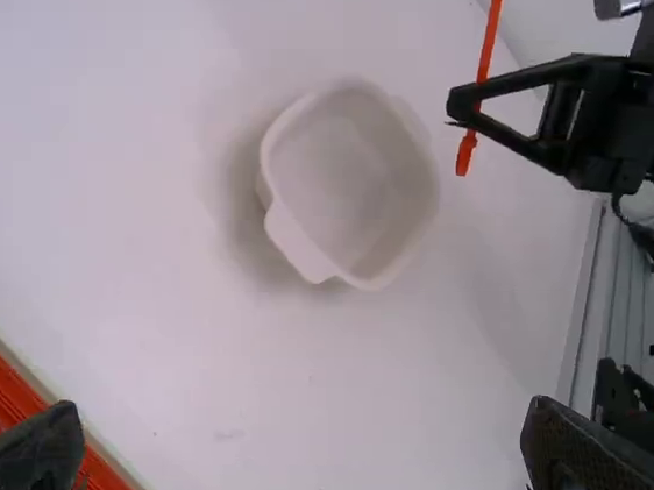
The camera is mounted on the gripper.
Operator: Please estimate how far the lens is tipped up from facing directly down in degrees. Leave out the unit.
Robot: 46
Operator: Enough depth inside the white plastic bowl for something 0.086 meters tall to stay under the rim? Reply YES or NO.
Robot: NO
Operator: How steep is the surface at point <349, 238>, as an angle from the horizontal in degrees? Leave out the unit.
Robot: 0
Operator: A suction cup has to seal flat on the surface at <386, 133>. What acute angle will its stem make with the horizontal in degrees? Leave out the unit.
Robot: 20
